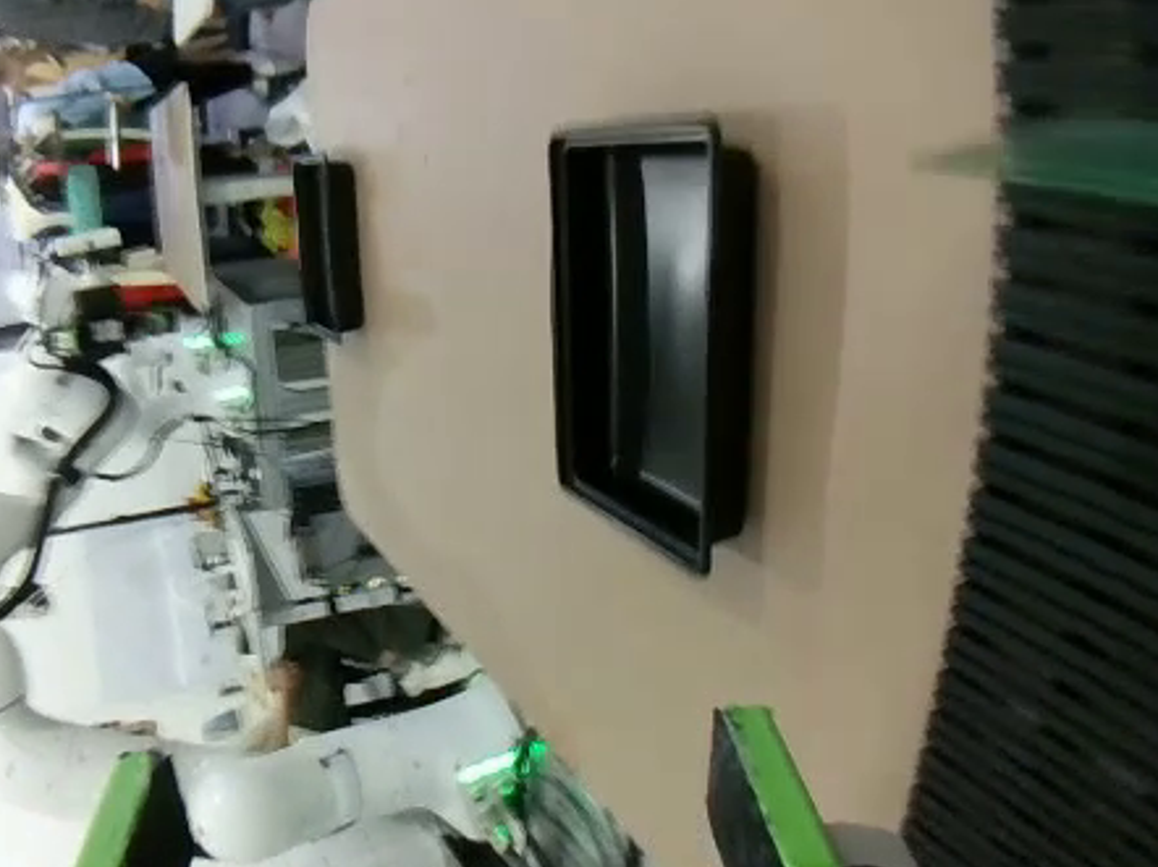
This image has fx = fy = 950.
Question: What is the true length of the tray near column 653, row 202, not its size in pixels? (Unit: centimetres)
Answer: 19.5 centimeters end to end.

